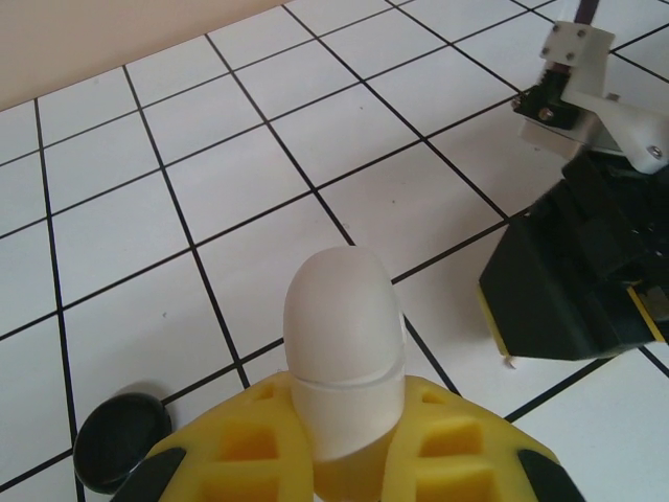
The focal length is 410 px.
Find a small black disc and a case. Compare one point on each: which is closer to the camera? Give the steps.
Small black disc: pixel (120, 441), depth ~ 21.3 cm
Case: pixel (343, 324), depth ~ 6.4 cm
Compare the depths: 6.4 < 21.3
Answer: case
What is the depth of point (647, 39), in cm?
37.0
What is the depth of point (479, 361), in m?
0.229
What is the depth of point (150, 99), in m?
0.419
